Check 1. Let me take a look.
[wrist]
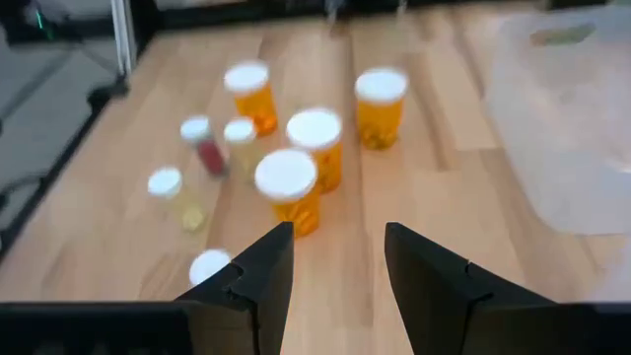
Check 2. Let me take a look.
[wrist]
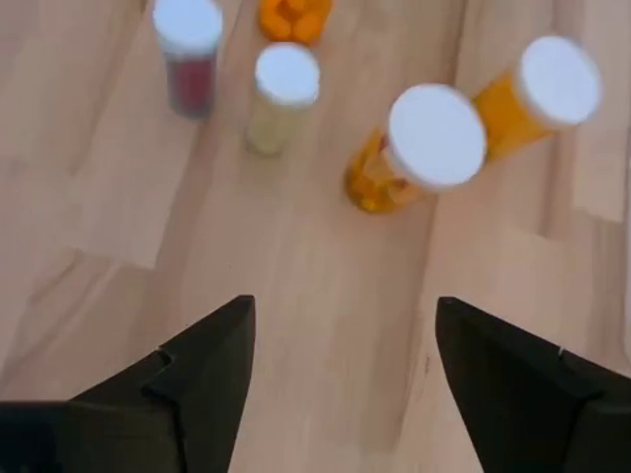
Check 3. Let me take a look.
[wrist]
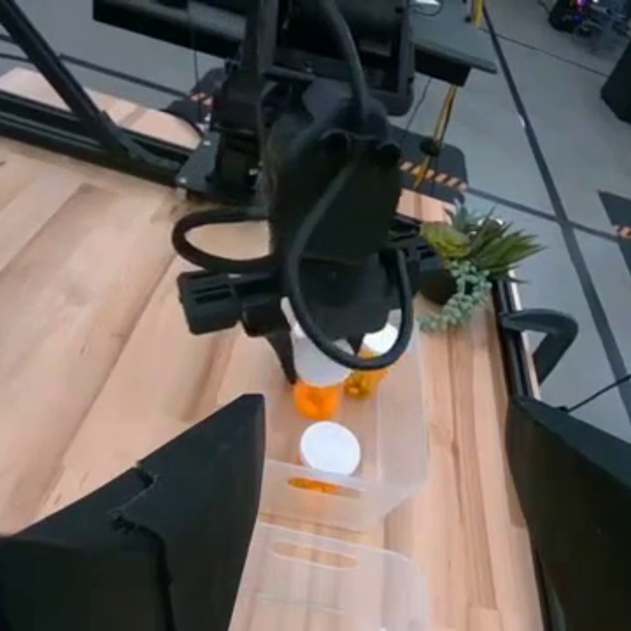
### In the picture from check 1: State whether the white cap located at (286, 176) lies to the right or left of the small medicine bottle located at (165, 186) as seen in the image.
right

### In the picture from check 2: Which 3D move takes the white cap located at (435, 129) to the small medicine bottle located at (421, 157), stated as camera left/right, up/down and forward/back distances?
left 0.7 cm / down 1.2 cm / back 0.3 cm

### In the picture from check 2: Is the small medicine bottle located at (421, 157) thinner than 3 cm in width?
no

